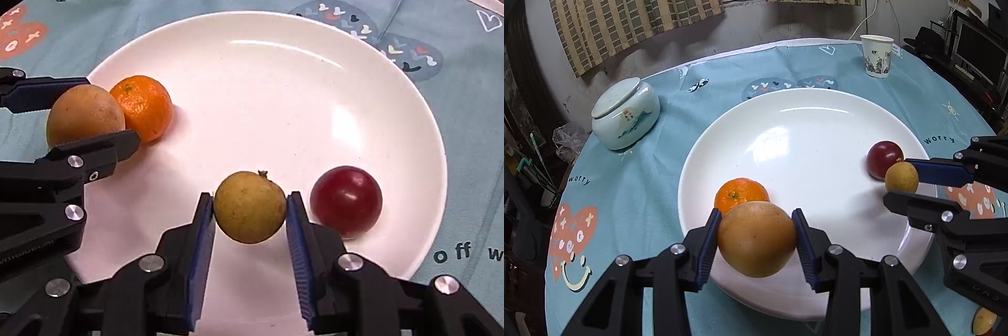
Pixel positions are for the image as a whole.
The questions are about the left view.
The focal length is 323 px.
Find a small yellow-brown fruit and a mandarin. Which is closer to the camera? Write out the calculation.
Small yellow-brown fruit: at (250, 207), depth ≈ 10.3 cm
Mandarin: at (142, 106), depth ≈ 19.2 cm
Comparison: 10.3 < 19.2
Answer: small yellow-brown fruit
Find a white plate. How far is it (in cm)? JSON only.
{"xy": [256, 51], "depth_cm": 26.7}
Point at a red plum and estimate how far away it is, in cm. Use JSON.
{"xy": [346, 200], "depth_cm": 15.2}
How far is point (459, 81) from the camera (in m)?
0.26
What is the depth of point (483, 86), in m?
0.26
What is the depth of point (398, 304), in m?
0.06
